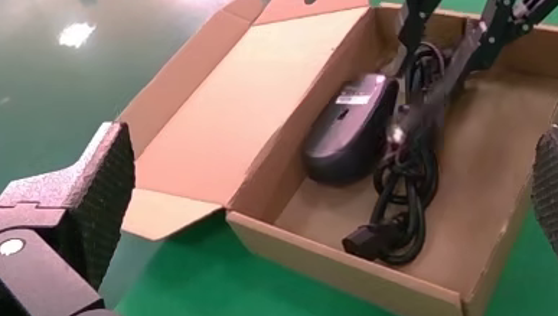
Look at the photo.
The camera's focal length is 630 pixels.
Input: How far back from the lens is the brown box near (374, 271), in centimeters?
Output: 39.4 cm
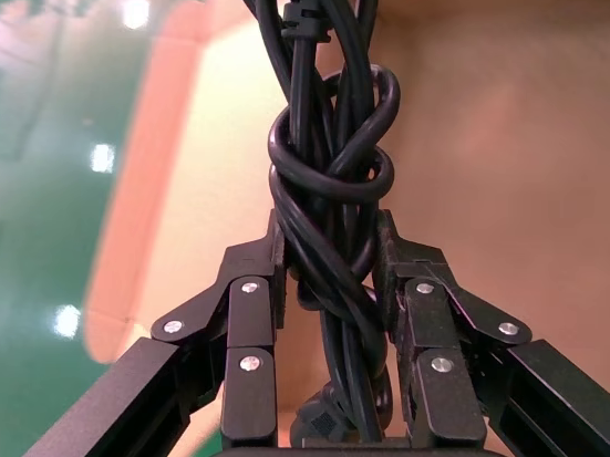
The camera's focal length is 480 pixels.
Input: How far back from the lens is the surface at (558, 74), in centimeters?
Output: 22.0 cm
